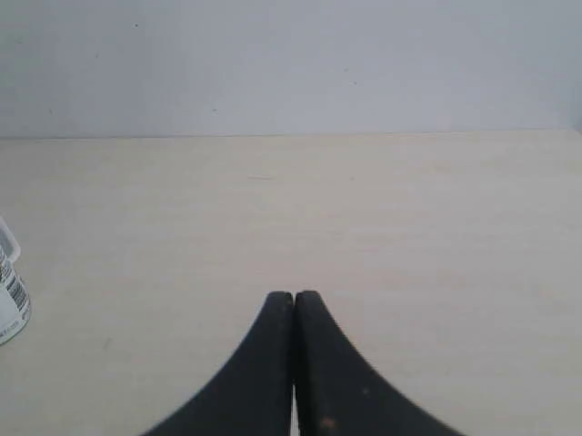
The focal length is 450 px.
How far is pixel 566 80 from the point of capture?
0.643 m

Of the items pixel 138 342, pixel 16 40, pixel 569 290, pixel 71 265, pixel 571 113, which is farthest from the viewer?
pixel 571 113

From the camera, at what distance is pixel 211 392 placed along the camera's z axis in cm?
7.2

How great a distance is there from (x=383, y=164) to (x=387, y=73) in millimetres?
138

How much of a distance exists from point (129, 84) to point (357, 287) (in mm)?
457

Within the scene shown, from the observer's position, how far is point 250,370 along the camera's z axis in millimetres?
79

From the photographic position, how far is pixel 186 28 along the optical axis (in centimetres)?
60.6

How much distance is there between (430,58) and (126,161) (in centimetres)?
44.4

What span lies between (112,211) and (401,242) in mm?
323

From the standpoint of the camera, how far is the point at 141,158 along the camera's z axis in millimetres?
630

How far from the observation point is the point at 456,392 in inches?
12.25

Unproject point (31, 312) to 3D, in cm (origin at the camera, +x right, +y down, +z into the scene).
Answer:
(-21.7, 9.3, 37.9)

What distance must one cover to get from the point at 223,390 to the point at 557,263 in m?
0.439

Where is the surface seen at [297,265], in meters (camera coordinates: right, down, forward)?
(0.008, 0.062, 0.427)

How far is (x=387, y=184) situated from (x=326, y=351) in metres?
0.486

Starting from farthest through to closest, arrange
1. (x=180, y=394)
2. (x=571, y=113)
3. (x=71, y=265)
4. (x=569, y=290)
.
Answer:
1. (x=571, y=113)
2. (x=71, y=265)
3. (x=569, y=290)
4. (x=180, y=394)

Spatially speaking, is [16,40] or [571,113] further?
[571,113]

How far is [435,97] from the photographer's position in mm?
659

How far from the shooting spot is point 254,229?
479 mm

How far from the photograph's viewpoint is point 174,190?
553 mm

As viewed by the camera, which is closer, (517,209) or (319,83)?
(517,209)

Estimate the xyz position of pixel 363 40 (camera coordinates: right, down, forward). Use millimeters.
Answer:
(100, -218, 612)
